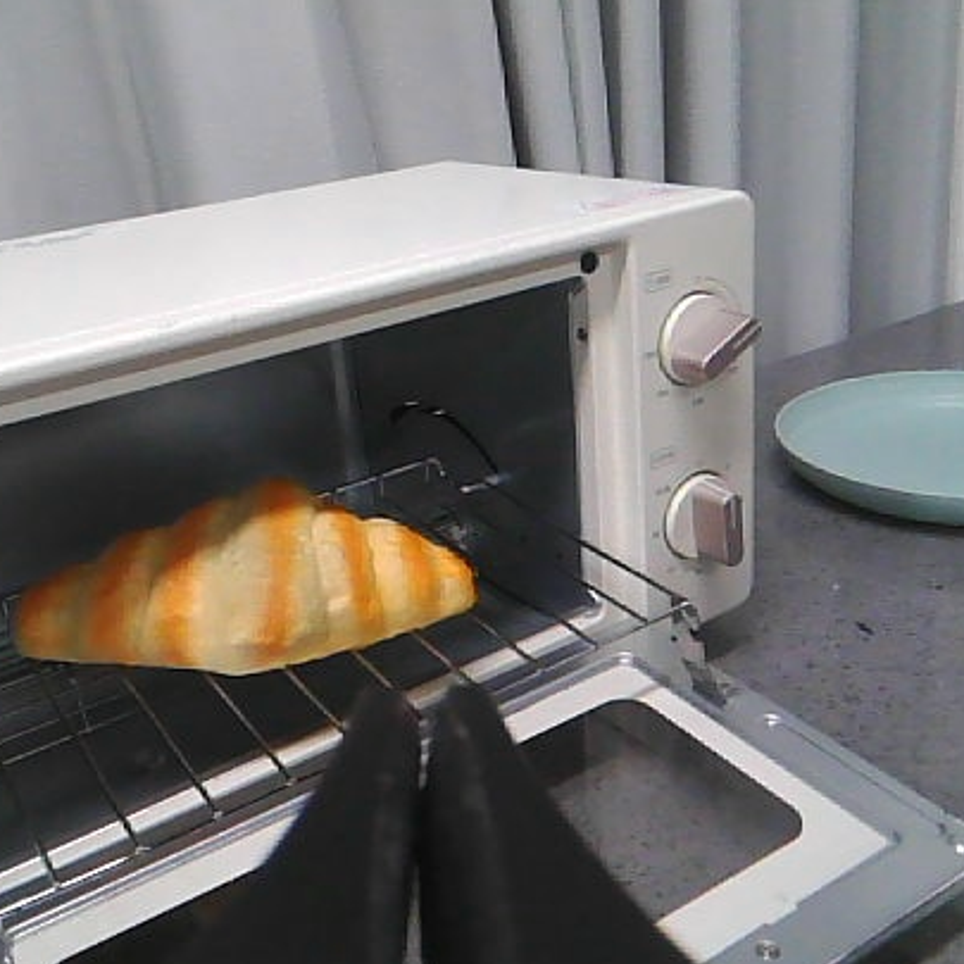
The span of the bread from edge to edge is 2.4in.
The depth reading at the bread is 14.9in.
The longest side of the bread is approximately 5.7in.
